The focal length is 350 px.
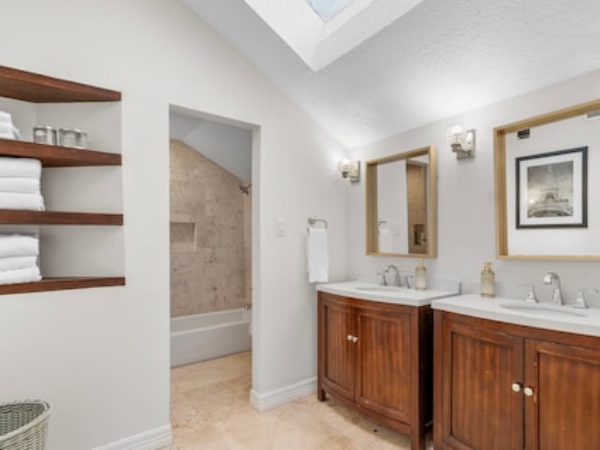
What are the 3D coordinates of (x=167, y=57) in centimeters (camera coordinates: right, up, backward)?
(-74, 95, -215)

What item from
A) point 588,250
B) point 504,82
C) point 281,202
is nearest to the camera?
point 588,250

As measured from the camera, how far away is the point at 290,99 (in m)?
2.65

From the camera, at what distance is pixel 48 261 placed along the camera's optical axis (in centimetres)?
190

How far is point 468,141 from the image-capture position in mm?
2030

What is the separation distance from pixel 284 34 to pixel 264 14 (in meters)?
0.15

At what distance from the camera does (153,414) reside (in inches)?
78.8

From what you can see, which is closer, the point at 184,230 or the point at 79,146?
the point at 79,146

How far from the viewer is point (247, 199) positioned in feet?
13.8

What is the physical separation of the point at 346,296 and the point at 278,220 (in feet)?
2.38

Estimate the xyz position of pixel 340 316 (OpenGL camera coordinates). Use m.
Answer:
(0.28, -0.61, -2.27)

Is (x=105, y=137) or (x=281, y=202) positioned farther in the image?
(x=281, y=202)

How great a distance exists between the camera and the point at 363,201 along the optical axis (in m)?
2.76

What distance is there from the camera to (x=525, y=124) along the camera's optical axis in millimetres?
1802

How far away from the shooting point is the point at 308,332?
105 inches

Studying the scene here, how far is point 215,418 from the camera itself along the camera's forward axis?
2291mm

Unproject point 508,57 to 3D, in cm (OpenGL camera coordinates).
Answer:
(104, 82, -171)

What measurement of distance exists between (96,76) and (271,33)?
3.19ft

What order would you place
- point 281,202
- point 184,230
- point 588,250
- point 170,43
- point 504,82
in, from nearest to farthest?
point 588,250 < point 504,82 < point 170,43 < point 281,202 < point 184,230

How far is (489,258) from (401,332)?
66 cm

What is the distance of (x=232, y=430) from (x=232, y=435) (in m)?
0.05

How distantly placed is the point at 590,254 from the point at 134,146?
2358mm
